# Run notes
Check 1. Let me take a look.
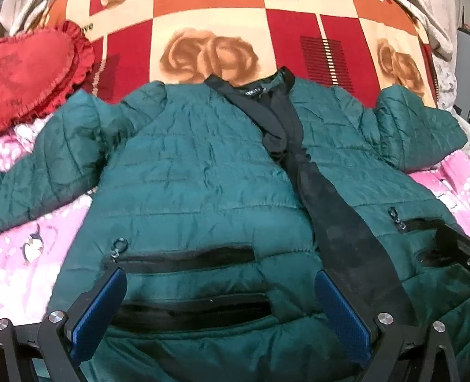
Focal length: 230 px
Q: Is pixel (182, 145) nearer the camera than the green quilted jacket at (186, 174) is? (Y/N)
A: N
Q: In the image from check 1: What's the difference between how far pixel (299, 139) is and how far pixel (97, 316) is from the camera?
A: 25.0 cm
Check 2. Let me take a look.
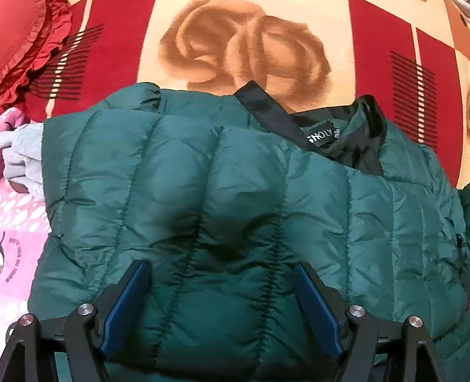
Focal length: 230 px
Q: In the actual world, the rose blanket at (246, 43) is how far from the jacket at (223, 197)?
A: 20.4 cm
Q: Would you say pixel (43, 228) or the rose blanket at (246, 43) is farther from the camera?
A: the rose blanket at (246, 43)
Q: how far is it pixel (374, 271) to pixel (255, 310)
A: 8.3 cm
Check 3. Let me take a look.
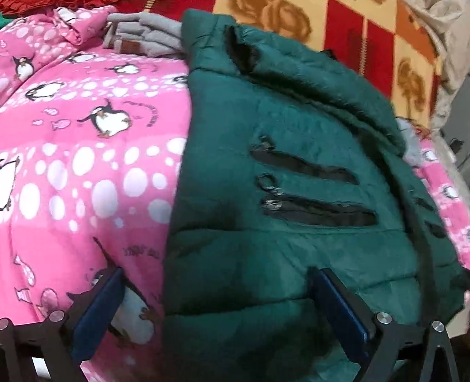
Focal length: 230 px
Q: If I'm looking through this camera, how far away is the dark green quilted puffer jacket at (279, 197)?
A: 13.6 cm
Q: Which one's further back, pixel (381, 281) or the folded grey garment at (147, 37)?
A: the folded grey garment at (147, 37)
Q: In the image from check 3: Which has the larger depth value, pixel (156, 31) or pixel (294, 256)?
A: pixel (156, 31)
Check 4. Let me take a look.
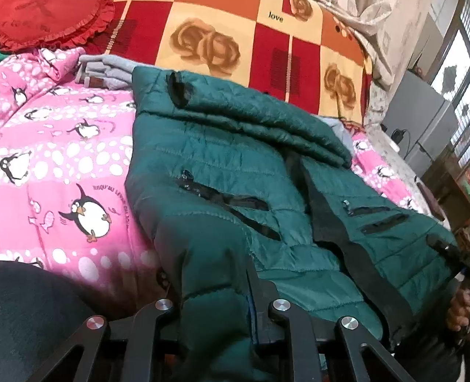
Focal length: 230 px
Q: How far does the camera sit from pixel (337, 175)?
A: 39.2 cm
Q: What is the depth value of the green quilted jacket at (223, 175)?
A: 24.8 cm
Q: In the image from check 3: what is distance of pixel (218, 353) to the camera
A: 7.5 cm
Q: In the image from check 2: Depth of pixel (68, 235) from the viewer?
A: 10.5 cm
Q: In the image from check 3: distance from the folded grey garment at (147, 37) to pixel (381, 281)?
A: 44.0 cm
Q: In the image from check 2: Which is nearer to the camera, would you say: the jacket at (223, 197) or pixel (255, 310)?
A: pixel (255, 310)
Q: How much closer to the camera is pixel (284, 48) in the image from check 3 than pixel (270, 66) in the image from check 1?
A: 16.0 cm
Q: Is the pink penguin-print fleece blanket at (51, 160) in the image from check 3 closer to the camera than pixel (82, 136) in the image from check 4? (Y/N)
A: Y
